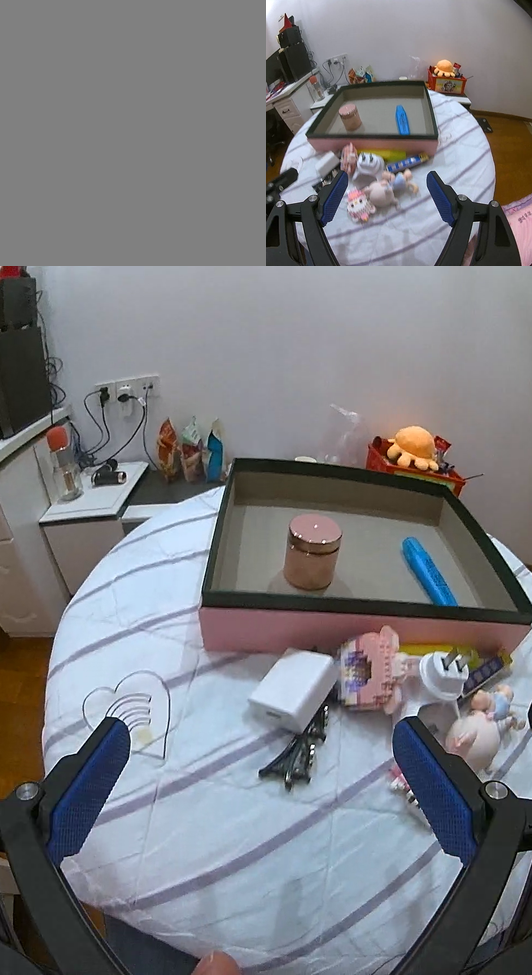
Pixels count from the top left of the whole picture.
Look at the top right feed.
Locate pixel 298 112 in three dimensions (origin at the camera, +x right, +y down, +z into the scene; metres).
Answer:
(-0.868, -0.196, 0.835)

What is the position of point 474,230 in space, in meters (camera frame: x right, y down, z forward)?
(0.130, 0.155, 0.132)

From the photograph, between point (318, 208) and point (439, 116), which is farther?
point (439, 116)

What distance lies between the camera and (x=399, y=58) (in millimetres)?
1044

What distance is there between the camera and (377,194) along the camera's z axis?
0.528 feet

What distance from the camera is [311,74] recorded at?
3.130 ft

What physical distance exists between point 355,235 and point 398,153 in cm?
16.6

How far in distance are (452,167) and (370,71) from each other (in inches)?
44.95

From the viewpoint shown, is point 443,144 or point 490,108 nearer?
point 443,144

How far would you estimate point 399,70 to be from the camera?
1.134 meters

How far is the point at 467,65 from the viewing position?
1.020 meters

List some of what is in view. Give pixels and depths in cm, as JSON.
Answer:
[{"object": "blue-and-gold stick", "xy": [407, 162], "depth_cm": 22.0}, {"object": "pink block toy", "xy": [358, 204], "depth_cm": 16.2}, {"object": "yellow tube", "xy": [389, 154], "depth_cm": 23.1}]

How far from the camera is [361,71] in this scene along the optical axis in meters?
1.065

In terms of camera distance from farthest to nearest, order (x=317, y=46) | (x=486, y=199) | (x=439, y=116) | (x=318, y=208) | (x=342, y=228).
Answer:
(x=317, y=46) > (x=439, y=116) > (x=486, y=199) > (x=342, y=228) > (x=318, y=208)

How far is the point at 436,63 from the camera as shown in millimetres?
1058

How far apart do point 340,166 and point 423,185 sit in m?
0.164

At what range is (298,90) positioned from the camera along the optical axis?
806mm

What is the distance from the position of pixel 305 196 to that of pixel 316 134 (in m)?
0.136
